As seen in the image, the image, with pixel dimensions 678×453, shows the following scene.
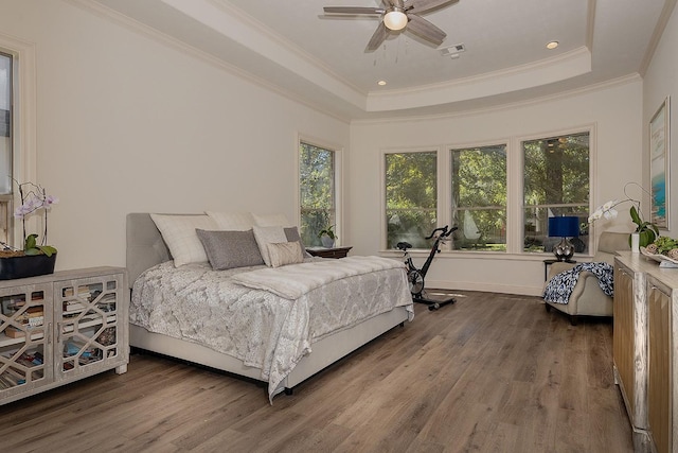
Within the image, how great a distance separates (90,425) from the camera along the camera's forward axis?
7.36 feet

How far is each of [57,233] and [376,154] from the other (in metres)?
4.99

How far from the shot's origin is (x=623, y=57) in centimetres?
445

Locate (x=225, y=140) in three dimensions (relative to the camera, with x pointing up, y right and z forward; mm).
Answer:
(950, -1261, 4555)

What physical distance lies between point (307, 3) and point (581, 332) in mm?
4093

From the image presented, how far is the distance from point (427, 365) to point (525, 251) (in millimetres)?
3617

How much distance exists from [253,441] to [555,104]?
5742 millimetres

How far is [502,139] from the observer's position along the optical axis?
6.18 metres

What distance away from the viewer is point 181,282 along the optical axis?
3111 mm

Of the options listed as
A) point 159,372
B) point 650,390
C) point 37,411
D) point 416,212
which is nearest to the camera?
point 650,390

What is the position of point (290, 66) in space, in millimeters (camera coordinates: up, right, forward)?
(1819, -548, 4676)

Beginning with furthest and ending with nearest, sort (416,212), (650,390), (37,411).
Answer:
1. (416,212)
2. (37,411)
3. (650,390)

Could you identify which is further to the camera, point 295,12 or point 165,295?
point 295,12

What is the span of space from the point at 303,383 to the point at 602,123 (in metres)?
5.07

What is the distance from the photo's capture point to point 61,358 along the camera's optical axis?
259 centimetres

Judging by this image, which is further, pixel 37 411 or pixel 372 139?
pixel 372 139

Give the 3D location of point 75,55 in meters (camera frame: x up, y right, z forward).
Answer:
(1.32, -2.04, 3.19)

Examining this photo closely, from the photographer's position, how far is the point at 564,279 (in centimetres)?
444

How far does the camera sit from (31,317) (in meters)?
2.46

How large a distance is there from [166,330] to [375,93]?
4687 mm

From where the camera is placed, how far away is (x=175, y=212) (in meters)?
3.99

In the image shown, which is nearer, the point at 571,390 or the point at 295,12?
the point at 571,390

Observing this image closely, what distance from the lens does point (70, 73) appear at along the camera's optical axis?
3152 millimetres
